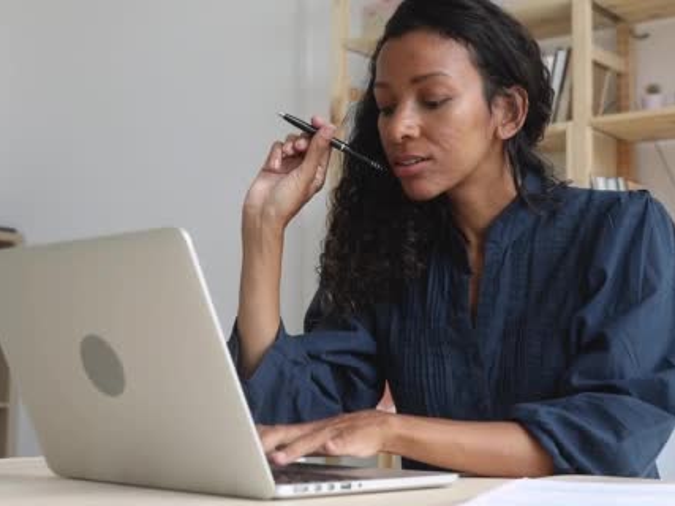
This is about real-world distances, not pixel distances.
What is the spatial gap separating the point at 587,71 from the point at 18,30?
272cm

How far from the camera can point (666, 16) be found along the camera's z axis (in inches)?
131

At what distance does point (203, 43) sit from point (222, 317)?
97 centimetres

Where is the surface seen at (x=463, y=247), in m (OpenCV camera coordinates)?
(0.16, -0.01, 1.58)

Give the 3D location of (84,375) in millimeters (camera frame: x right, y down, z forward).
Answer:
(-220, 107, 1080)

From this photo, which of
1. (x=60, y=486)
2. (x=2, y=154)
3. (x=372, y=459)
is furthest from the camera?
(x=2, y=154)

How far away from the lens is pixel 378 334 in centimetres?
161

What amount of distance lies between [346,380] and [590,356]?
420 millimetres

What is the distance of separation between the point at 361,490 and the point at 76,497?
0.23m

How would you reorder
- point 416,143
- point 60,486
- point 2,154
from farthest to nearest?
point 2,154 > point 416,143 > point 60,486

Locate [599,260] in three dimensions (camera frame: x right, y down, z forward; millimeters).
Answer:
(301, 8, 1401)

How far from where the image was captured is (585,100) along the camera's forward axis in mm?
3149

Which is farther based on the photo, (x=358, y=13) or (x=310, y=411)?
(x=358, y=13)

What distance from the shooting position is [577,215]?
1503 millimetres

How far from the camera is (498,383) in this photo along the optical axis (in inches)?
57.6

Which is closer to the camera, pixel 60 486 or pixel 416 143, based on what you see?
pixel 60 486

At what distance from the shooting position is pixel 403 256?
159 cm

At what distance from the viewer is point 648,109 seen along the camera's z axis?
10.2 feet

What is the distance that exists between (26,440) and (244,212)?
3.48 meters

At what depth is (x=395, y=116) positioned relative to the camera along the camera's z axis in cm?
149

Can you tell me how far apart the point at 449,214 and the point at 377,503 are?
751 millimetres

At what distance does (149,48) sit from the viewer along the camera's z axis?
4461 mm

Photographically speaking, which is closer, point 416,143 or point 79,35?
point 416,143
